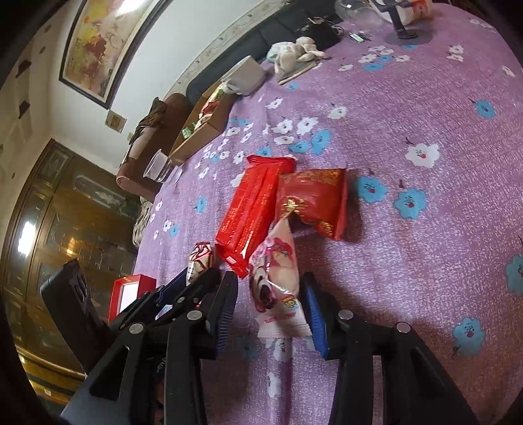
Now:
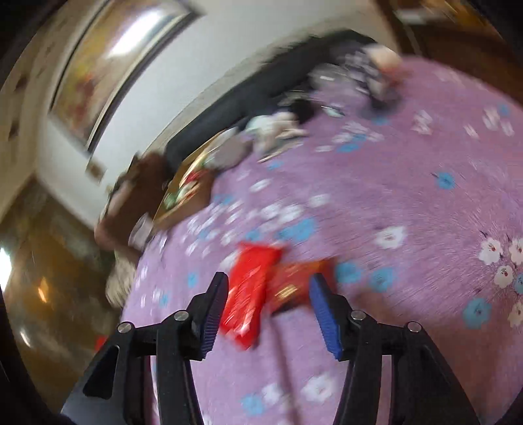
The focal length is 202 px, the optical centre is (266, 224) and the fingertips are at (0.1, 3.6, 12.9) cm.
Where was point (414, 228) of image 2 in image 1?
[451, 148]
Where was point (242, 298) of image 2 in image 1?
[245, 217]
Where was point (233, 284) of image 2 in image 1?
[238, 202]
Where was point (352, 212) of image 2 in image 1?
[377, 124]
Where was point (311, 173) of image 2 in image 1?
[332, 89]
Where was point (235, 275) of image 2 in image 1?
[241, 192]
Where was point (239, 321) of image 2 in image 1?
[241, 242]
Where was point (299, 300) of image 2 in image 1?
[308, 218]
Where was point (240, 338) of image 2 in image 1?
[240, 262]
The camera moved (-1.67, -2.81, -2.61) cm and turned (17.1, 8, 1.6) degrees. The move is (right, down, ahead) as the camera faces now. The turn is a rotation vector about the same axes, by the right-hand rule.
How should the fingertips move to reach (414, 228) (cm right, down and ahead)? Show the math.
Same point in image 1: (451, 148)
Lens distortion: too large to triangulate
Estimated depth ≈ 13.8 cm
Right of the camera ≈ 12.6 cm
Down from the camera ≈ 0.3 cm
Offset = (right, down, depth) - fingertips = (12.6, 0.3, 13.8) - (0.1, 3.6, 12.9) = (12.5, -3.3, 0.9) cm
Between the fingers? no
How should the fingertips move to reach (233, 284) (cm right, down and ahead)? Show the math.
Same point in image 1: (238, 202)
Lens distortion: small
With the camera's turn undone = (238, 202) rotated by (-17.1, -8, -1.6) degrees = (208, 264)
Shift in x = 208 - 233 = -25 px
Pixels from centre = 208 - 266 = -58 px
Depth = (focal length × move right - pixels from centre × move ahead) / shift = (202 × (-1.67) - (-58) × (-2.61)) / (-25) = (-337.34 - 151.38) / (-25) = -488.72 / (-25) = 19.5 cm
Right of the camera ≈ -3.3 cm
Down from the camera ≈ 6.0 cm
Offset = (right, down, depth) - fingertips = (-3.3, 6.0, 19.5) - (0.1, 3.6, 12.9) = (-3.4, 2.4, 6.6) cm
Between the fingers? no
